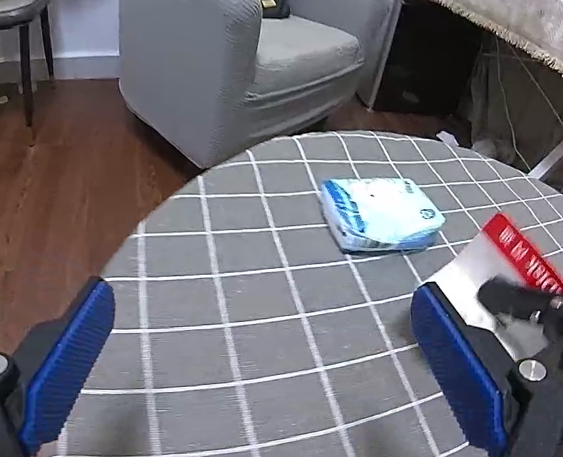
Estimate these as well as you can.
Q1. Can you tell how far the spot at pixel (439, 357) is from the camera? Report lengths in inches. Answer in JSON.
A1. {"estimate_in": 3.9}

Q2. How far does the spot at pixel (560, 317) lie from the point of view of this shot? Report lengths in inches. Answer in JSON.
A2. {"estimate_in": 5.8}

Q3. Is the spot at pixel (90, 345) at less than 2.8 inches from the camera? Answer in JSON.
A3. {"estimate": false}

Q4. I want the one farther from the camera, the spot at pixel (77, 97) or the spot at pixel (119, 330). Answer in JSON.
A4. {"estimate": "spot at pixel (77, 97)"}

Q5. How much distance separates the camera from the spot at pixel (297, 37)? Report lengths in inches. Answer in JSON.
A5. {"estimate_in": 40.4}

